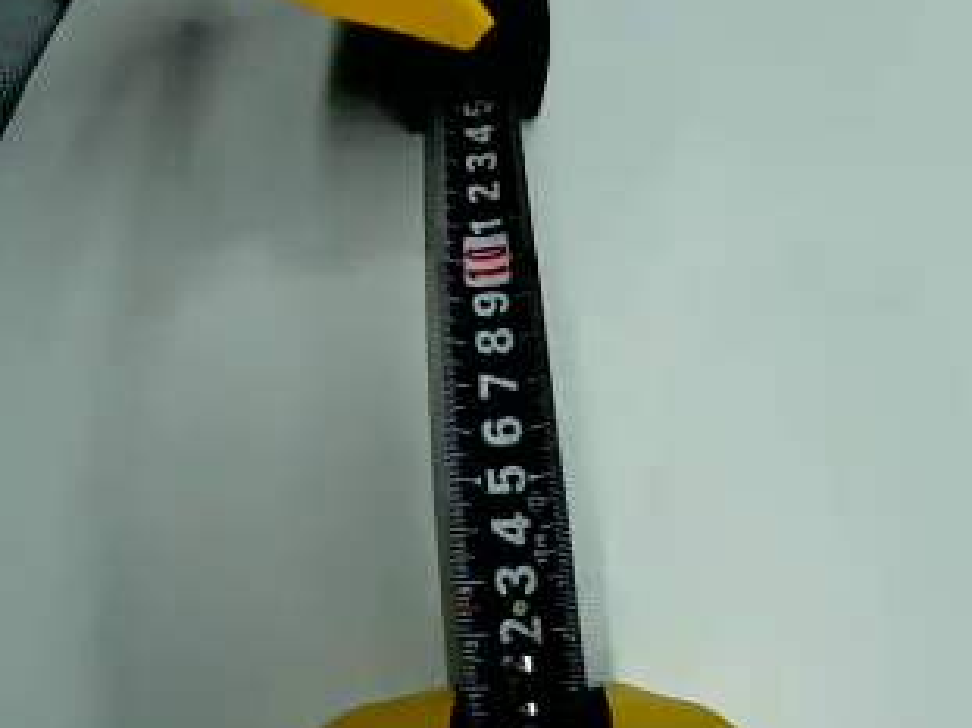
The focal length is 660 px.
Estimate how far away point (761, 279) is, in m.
0.164
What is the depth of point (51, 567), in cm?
14.4
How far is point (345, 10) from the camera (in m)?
0.126
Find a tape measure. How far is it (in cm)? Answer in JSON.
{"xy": [507, 548], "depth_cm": 11.4}
